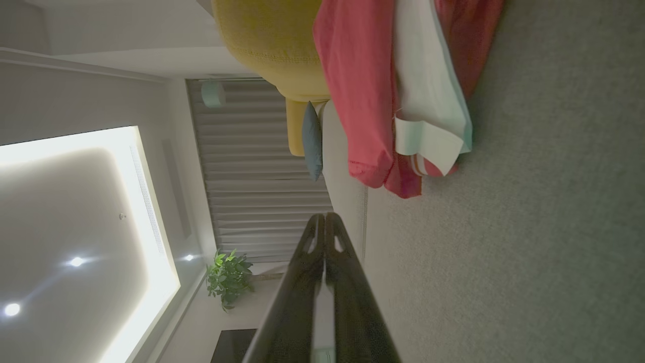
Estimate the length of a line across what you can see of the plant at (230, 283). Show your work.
Actual size ≈ 76.5 cm
Edges: (229, 255), (231, 308)
Size in the image = √((231 − 229)² + (308 − 255)²) = 53 px
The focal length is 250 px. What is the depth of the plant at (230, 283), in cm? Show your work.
Distance = focal length × actual size ÷ size in the image = 250 × 76.5 ÷ 53 = 360.8 cm
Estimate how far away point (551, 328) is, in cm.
11.9
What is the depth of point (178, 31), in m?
1.568
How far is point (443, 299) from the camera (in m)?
0.203
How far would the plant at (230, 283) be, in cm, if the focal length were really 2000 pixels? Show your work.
Distance = focal length × actual size ÷ size in the image = 2000 × 76.5 ÷ 53 = 2886.8 cm
